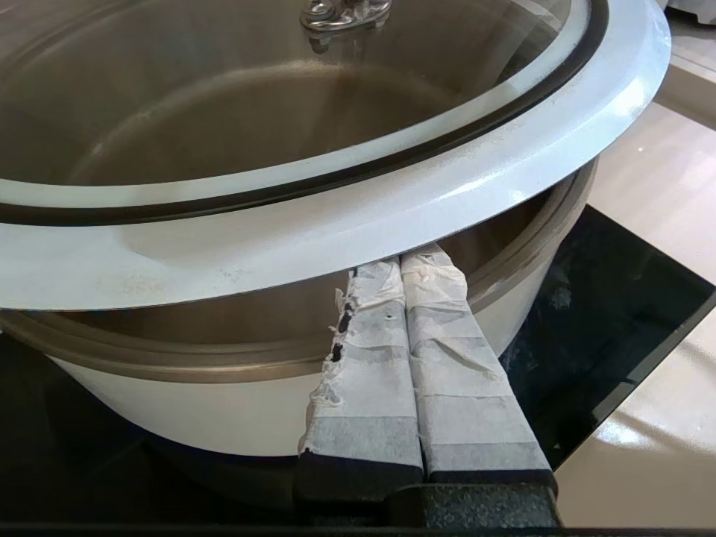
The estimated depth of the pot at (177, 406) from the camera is 18 cm.
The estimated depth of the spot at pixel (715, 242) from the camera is 33 cm.
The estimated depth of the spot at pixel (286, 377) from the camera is 16 cm.
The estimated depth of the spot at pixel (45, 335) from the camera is 17 cm.
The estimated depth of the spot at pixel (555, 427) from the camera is 26 cm.
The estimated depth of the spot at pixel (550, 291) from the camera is 31 cm.
